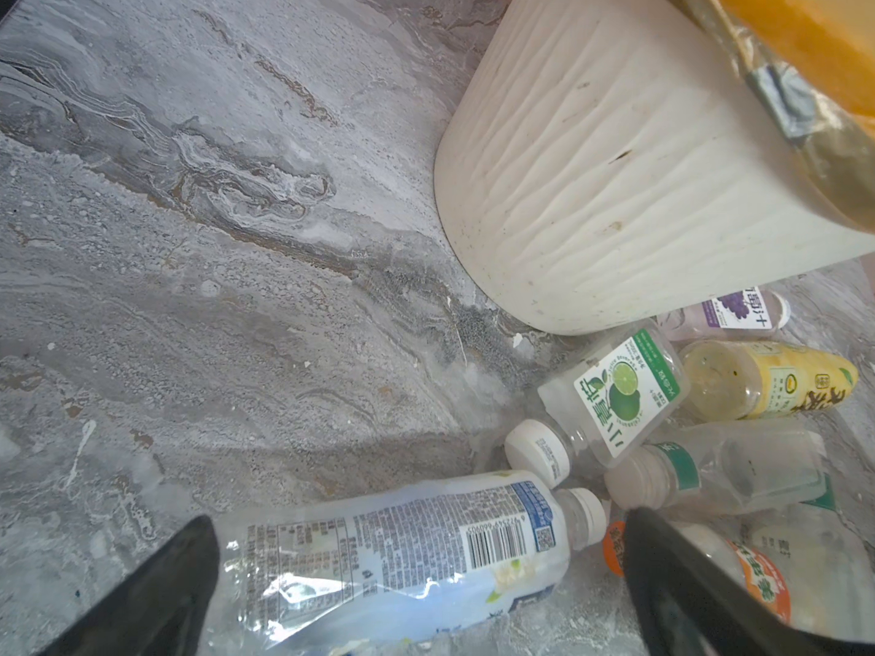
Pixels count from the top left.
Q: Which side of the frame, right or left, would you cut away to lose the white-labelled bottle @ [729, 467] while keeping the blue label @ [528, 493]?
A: Right
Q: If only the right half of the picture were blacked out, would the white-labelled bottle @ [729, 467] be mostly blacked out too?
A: Yes
